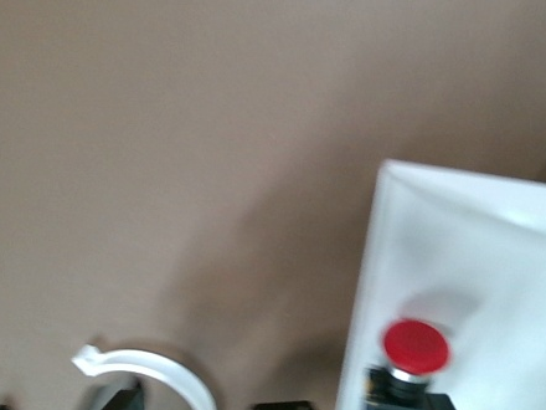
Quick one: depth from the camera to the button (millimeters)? around 250 millimeters
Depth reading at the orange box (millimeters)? I don't see any orange box in this image.
